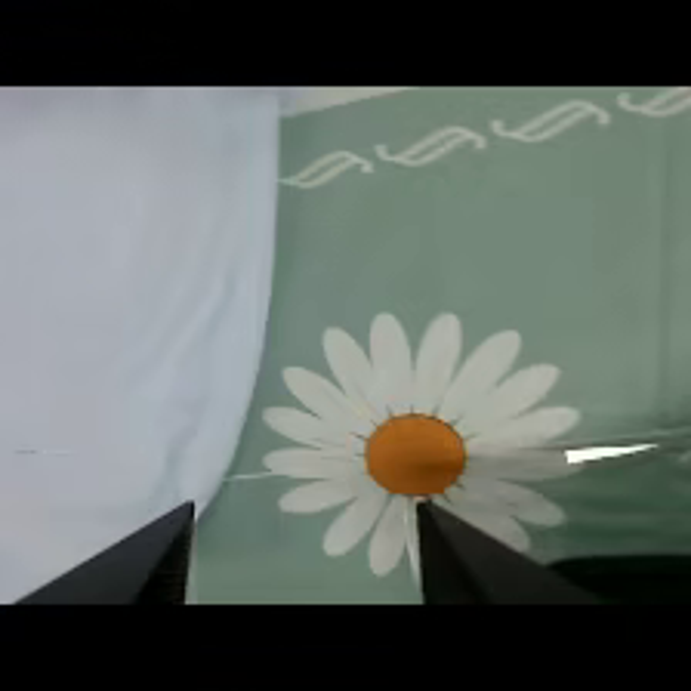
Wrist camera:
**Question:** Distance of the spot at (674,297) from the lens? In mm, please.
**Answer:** Somewhere near 250 mm.

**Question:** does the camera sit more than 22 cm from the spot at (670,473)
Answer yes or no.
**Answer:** yes

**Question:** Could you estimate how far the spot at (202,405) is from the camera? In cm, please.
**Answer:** About 30 cm.

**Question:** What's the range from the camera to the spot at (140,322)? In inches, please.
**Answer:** It's roughly 11 in from the lens.

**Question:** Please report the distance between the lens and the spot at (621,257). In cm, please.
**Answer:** 25 cm.

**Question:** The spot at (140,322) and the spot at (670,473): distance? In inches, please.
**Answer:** Straight line: 9 in.

